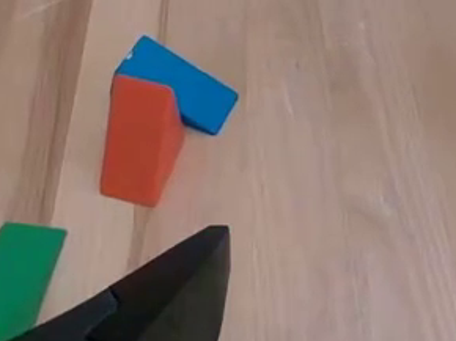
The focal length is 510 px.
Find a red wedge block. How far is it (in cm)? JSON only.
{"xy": [145, 135], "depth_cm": 23.6}
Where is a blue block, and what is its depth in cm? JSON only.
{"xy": [151, 65], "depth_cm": 25.8}
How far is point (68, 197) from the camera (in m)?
0.24
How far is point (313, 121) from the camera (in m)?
0.27
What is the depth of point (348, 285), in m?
0.23
